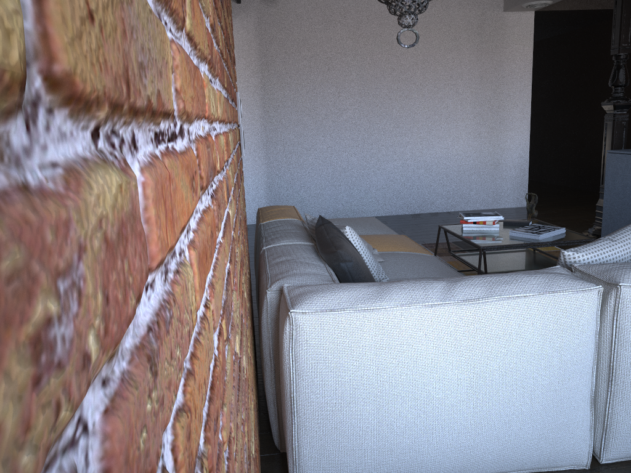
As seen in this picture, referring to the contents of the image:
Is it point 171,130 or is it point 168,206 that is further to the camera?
point 171,130

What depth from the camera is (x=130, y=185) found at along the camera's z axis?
191 mm

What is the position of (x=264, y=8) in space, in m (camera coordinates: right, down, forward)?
(-0.59, -2.68, 6.31)

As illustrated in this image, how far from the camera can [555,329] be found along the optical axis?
5.67ft

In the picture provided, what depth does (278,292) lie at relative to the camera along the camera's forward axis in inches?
75.6

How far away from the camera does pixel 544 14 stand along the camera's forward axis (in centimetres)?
695

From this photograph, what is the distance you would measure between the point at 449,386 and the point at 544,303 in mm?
401

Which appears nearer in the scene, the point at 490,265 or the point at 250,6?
the point at 490,265

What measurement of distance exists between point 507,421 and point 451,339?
0.33 meters

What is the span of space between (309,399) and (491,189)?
598 centimetres

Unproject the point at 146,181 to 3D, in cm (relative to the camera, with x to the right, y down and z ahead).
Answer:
(-7, -2, 23)

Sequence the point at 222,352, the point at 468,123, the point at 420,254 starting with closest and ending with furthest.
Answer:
the point at 222,352
the point at 420,254
the point at 468,123

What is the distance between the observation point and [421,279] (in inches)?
72.7

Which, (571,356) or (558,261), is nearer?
(571,356)

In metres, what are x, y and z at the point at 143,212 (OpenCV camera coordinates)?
(-0.07, -0.01, 0.23)

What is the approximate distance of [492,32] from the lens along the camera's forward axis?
6.67 m

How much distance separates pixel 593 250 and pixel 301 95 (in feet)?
16.4

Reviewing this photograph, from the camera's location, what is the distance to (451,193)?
276 inches

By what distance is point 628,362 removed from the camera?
1785 millimetres

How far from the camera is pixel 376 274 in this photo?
2.62 m

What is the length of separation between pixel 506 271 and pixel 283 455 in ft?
7.01

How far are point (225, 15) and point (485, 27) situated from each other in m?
6.00

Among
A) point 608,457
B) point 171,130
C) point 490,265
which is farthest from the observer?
point 490,265
